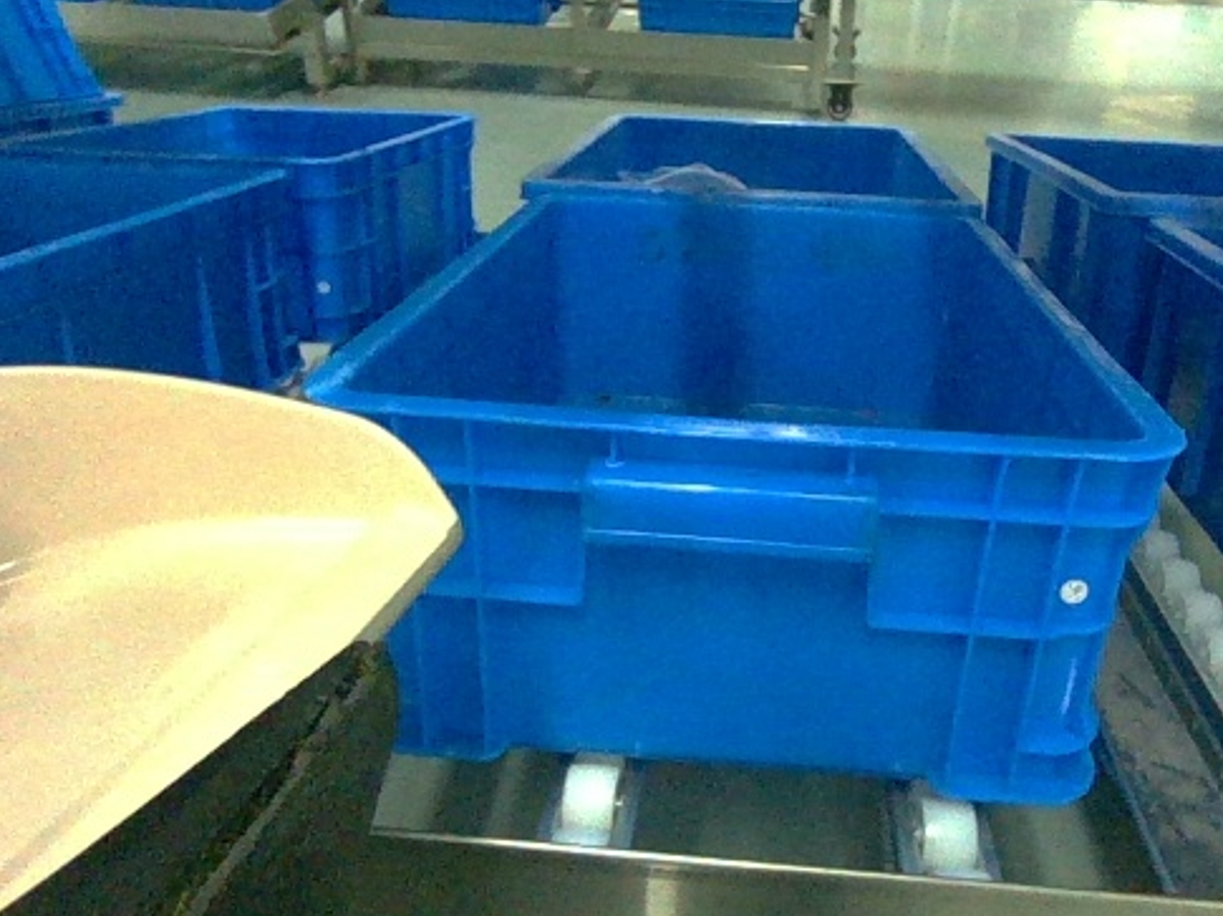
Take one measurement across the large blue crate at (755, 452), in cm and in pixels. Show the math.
Real size ≈ 27.6 cm
Edges: (381, 422), (1160, 486)
Size in pixels = √((1160 - 381)² + (486 - 422)²) = 782 px
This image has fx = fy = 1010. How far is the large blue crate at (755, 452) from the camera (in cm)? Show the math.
Depth = focal length · real size / size in pixels = 1010 · 27.6 / 782 = 35.6 cm
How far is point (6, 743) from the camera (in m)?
0.240
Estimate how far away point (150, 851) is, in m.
0.070
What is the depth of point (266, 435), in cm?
28.9
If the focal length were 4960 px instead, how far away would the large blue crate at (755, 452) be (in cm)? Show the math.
Depth = focal length · real size / size in pixels = 4960 · 27.6 / 782 = 175.1 cm
